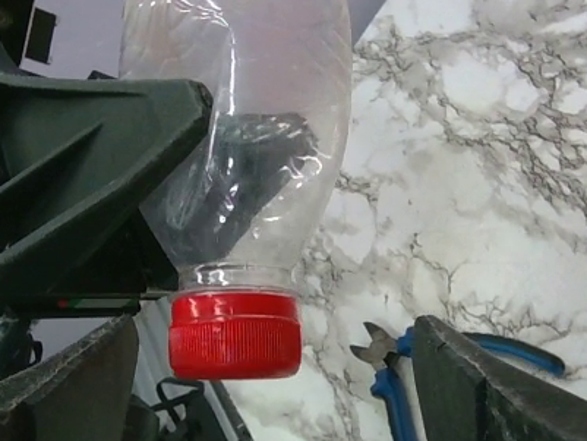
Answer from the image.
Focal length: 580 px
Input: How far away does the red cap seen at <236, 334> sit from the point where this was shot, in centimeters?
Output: 13.2 centimeters.
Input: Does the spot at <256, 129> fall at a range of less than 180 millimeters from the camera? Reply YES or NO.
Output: YES.
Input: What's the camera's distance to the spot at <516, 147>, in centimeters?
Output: 42.0 centimeters.
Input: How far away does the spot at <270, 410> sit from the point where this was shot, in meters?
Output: 0.479 meters.
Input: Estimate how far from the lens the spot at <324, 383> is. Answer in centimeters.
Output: 45.0 centimeters.
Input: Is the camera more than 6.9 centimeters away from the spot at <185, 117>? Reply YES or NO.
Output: YES.
